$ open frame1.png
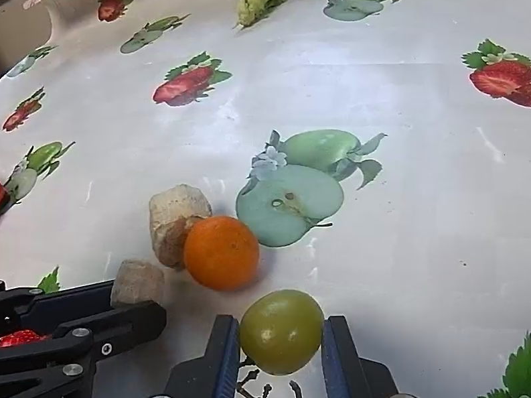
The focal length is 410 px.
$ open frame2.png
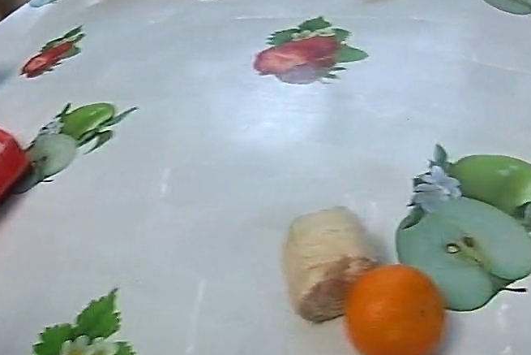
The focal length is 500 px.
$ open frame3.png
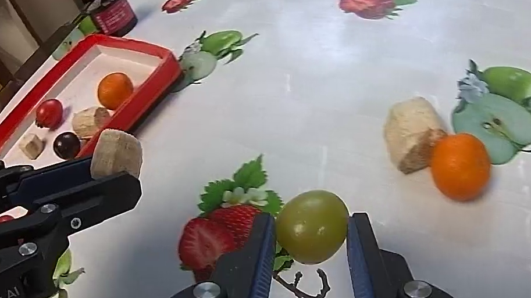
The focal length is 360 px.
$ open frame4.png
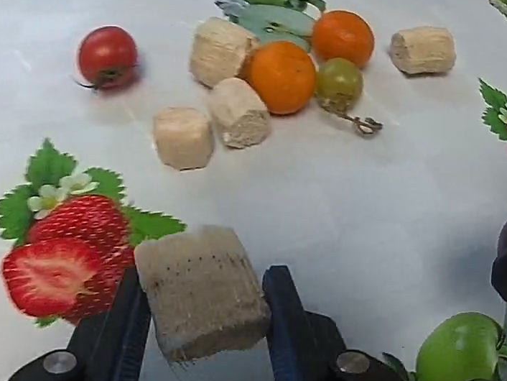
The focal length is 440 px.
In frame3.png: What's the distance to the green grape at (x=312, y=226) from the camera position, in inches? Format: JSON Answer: {"value_in": 4.7}
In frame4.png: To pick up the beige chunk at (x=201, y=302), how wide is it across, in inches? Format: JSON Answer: {"value_in": 1.1}
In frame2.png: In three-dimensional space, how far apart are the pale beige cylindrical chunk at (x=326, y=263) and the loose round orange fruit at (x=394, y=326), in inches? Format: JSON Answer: {"value_in": 1.3}
